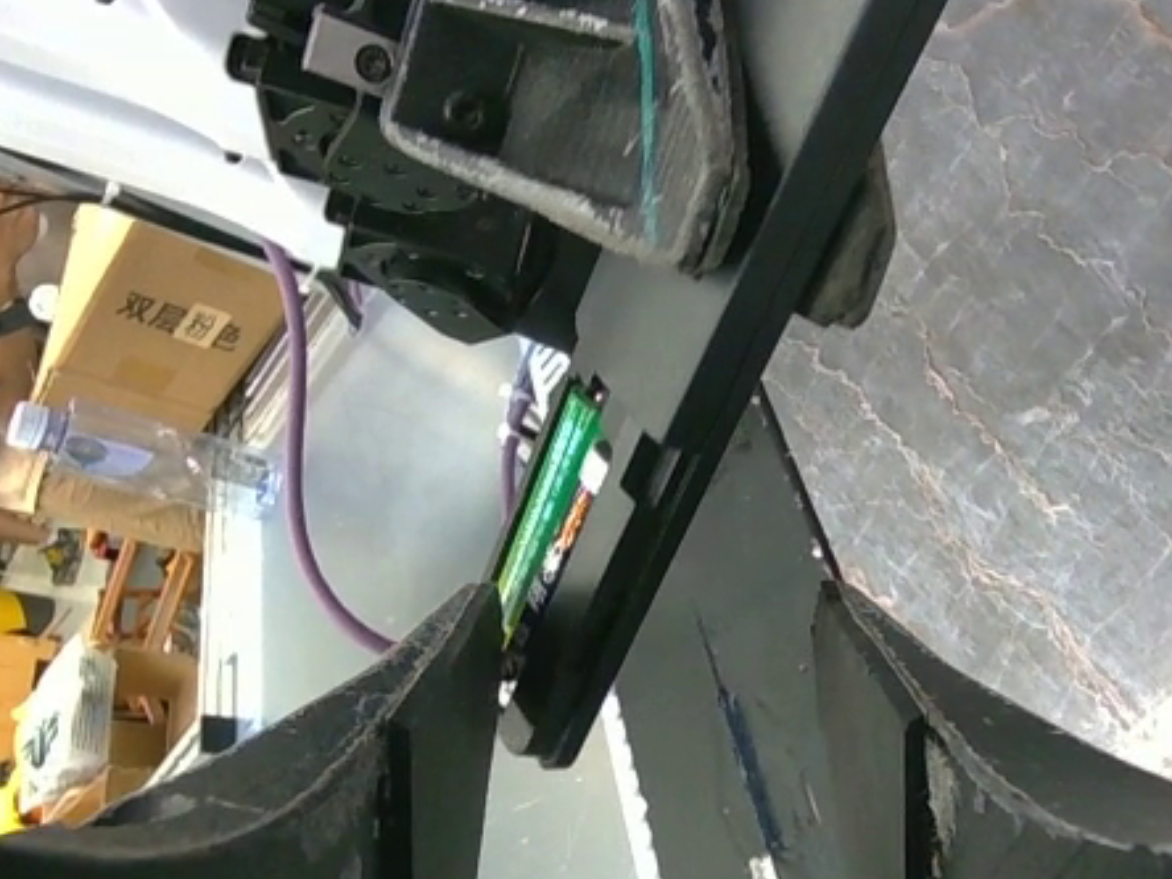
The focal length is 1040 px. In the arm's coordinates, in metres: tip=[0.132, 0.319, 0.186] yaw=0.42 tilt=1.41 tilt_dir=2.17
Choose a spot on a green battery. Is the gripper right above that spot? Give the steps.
Green battery: at (555, 481)
Where the gripper would land: (655, 603)
Gap right in the picture ~ 0.000 m
Gap up in the picture ~ 0.013 m
Picture right, in the arm's axes = (cos(yaw), sin(yaw)) = (cos(0.42), sin(0.42)) = (0.913, 0.408)
Picture up, in the arm's axes = (-sin(yaw), cos(yaw)) = (-0.408, 0.913)
Move = gap right * picture right + gap up * picture up = 0.000 * (0.913, 0.408) + 0.013 * (-0.408, 0.913) = (-0.005, 0.012) m
New position = tip + move = (0.132, 0.319) + (-0.005, 0.012) = (0.127, 0.331) m
Distance to move = sqrt((-0.005)**2 + 0.012**2) = 0.013 m
Lined up (within 0.02 m)? 0.013 < 0.02, so yes
